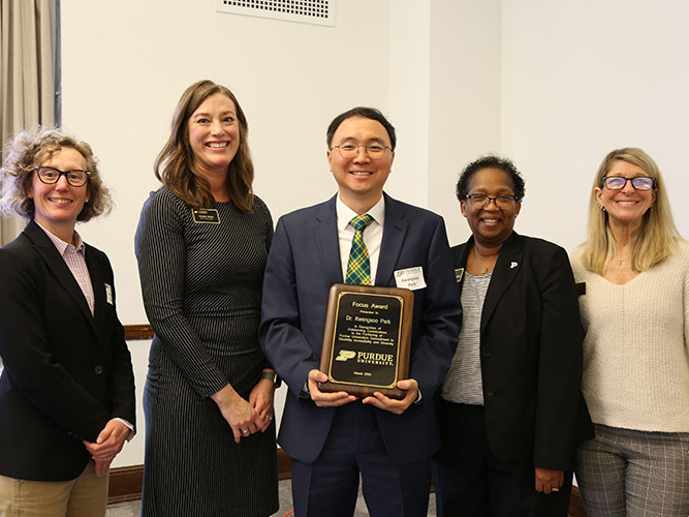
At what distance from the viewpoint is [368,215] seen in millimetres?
1858

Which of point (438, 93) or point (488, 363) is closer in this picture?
point (488, 363)

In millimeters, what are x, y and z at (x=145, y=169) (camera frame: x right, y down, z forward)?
(-1252, -561, 3645)

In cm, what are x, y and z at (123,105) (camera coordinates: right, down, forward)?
(-136, -94, 357)

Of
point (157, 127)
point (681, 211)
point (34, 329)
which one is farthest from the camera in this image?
point (157, 127)

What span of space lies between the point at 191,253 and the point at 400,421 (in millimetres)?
837

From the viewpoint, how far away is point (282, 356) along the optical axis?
1.75 meters

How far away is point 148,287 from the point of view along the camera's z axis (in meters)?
1.83

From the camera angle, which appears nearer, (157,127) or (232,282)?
(232,282)

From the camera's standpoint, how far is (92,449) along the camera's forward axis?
1742mm

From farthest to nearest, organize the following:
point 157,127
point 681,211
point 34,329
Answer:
point 157,127 > point 681,211 > point 34,329

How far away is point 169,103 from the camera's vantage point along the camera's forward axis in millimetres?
3675

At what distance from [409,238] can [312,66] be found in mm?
2566

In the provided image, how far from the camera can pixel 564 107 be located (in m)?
3.48

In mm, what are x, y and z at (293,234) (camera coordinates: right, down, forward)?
(-162, -78, 1865)

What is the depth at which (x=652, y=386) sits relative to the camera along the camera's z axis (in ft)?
6.24

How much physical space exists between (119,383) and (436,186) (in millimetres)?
2516

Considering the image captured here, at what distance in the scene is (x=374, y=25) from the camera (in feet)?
13.7

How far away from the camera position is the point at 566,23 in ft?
11.4

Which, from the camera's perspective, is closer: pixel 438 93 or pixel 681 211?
pixel 681 211

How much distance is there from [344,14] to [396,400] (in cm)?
322

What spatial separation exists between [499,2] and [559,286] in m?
2.73

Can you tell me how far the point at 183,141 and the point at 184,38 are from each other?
80.7 inches
